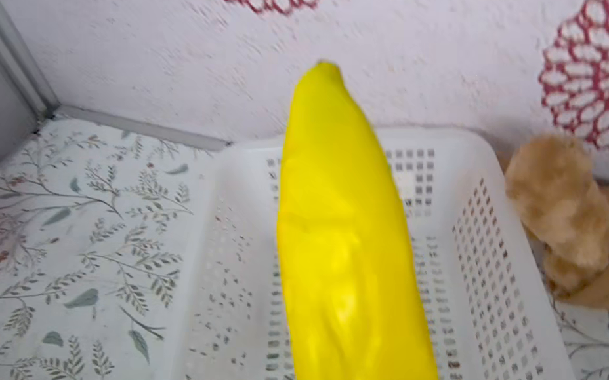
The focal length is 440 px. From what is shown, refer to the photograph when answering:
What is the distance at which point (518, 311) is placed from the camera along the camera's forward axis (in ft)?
1.037

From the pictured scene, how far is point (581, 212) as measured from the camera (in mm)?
299

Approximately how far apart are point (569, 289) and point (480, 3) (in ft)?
0.814

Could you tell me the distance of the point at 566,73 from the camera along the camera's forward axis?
1.215 feet

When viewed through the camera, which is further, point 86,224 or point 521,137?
point 86,224

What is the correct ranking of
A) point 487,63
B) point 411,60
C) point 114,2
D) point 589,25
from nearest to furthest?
point 589,25
point 487,63
point 411,60
point 114,2

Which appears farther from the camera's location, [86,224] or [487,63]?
[86,224]

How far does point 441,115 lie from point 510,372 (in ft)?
0.810

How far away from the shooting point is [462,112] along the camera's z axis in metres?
0.442

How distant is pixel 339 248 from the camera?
7.5cm

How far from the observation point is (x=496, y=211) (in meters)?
0.357

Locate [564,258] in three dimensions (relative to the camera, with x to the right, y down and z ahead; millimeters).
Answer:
(218, 53, 340)

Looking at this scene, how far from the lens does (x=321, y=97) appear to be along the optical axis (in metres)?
0.088

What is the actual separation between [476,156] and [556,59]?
0.108m

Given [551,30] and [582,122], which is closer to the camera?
[551,30]

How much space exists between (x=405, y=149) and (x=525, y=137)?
0.452 feet

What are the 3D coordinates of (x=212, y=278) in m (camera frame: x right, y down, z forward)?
(-0.069, 0.065, 0.367)

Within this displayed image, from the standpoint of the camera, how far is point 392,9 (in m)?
0.394

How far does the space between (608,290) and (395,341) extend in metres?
0.359

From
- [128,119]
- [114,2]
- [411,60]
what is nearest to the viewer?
[411,60]

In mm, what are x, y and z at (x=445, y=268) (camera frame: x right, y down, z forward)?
(145, 74, 433)

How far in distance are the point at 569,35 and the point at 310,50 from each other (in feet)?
0.815

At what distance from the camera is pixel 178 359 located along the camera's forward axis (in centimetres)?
31.1
